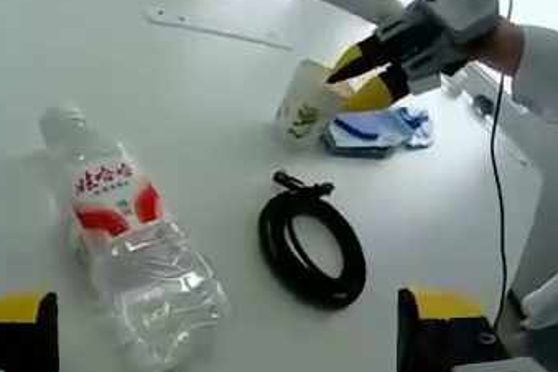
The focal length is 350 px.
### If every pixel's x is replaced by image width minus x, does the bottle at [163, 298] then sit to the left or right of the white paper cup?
Right

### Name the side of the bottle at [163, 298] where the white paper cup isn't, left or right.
Left

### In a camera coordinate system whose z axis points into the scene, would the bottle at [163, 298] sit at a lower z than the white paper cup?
Yes

